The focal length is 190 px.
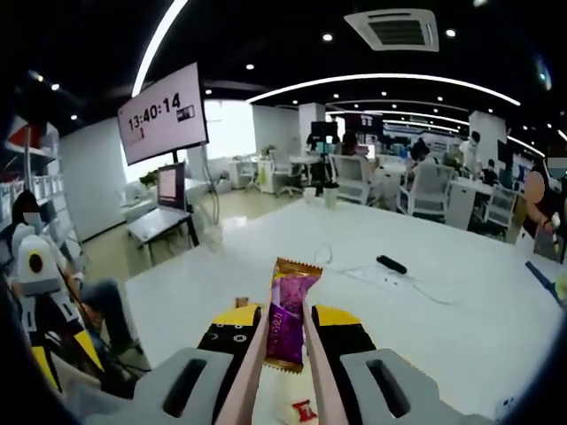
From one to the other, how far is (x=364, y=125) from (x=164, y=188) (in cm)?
264.9

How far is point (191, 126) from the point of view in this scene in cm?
59.4

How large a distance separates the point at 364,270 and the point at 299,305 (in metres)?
0.487

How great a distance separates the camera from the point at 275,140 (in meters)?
5.739

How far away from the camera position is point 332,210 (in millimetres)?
1025

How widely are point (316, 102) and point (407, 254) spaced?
6.250m

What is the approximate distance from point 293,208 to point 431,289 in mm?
830

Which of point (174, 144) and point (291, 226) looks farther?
point (291, 226)

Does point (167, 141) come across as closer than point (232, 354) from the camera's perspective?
No

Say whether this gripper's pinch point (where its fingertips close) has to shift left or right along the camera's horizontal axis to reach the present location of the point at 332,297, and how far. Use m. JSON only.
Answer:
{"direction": "right", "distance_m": 0.108}

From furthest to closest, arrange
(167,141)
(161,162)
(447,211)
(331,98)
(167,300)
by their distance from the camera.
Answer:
(331,98) → (161,162) → (447,211) → (167,141) → (167,300)

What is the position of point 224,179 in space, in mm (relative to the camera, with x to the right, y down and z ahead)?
(-1640, -1056, 4688)

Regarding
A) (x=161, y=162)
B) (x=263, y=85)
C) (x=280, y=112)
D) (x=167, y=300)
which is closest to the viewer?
(x=167, y=300)

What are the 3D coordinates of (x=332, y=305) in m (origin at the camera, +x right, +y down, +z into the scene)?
(0.114, 0.216, 0.423)

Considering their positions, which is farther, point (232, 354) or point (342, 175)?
point (342, 175)

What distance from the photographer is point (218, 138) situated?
452.6cm

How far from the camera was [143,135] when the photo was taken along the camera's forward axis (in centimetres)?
62.9

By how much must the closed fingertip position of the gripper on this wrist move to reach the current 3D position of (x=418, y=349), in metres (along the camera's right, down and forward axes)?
(0.272, 0.225, 0.125)

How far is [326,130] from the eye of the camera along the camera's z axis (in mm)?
3646

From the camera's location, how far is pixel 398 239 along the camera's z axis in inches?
26.69

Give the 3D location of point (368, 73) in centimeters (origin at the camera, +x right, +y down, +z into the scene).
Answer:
(159.5, -285.7, 259.4)

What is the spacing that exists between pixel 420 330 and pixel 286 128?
21.571 ft

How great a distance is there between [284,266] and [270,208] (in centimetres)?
317.3

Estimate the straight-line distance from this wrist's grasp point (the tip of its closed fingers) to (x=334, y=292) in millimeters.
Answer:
386

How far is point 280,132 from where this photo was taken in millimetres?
5797

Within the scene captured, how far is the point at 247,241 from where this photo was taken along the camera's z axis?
75.8 centimetres

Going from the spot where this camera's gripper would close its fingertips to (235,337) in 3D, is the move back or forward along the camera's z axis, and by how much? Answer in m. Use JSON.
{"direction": "back", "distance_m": 0.061}
